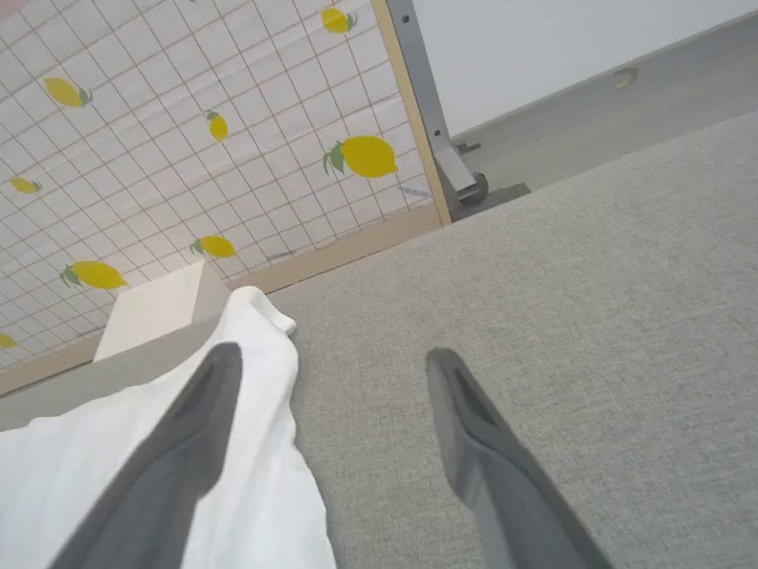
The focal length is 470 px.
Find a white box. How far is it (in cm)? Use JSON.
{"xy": [179, 299], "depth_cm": 88.2}
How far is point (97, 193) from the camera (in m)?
0.84
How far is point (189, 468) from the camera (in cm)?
7.8
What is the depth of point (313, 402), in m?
0.28
